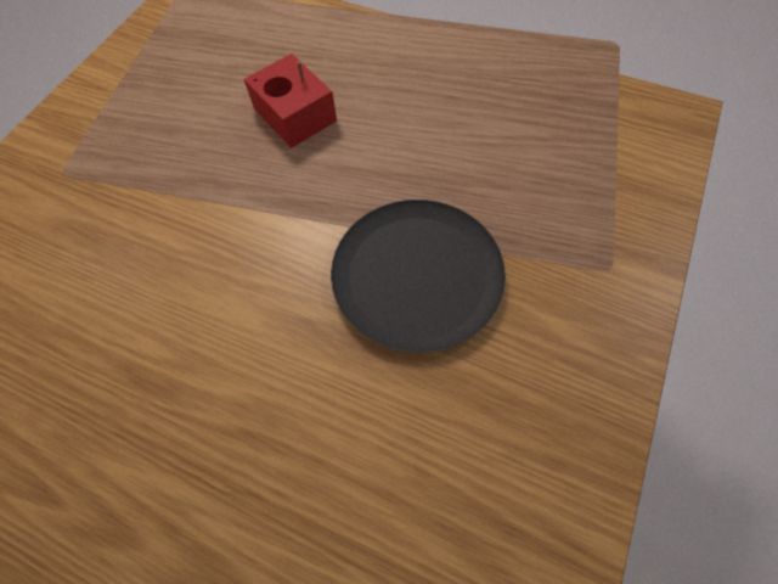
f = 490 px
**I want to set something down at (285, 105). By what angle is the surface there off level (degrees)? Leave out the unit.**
0

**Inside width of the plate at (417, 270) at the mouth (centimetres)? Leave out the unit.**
18.1

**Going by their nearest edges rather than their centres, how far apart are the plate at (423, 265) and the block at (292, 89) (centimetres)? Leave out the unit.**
14.7

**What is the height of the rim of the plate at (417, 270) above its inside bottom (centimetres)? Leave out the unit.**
1.0

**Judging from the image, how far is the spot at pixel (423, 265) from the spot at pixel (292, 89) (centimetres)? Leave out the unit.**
27.3

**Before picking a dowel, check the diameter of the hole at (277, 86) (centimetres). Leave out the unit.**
3.6

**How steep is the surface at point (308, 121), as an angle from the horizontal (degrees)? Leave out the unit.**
90

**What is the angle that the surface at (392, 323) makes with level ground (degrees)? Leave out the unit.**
0

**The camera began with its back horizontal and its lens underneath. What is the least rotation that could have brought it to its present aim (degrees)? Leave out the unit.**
26

